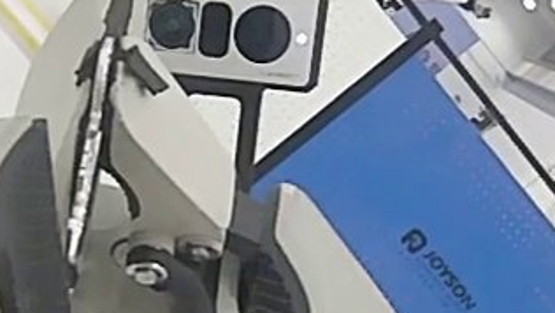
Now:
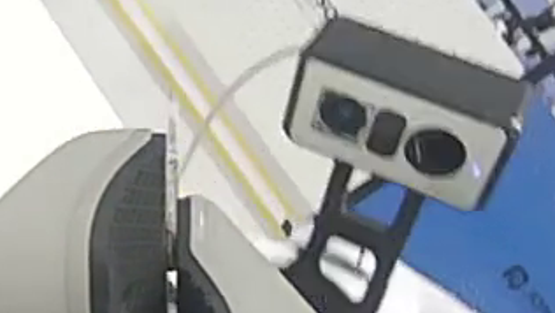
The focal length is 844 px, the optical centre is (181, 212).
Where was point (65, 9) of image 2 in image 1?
out of view
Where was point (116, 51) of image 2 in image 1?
[0, 48]
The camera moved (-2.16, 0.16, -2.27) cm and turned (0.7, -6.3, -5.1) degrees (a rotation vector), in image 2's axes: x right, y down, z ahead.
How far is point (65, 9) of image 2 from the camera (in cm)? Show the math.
Same point in image 1: out of view, so can't triangulate
Depth by eye ≈ 277.4 cm
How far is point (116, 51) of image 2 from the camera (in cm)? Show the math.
Same point in image 1: (0, 48)
Lens distortion: small
Corrected for the turn = (0, 48) rotated by (-0.7, 6.3, 5.1) degrees = (110, 50)
Parallax in x = 110 − 116 = -6 px, too small to triangulate
Depth by eye ≈ 294.5 cm
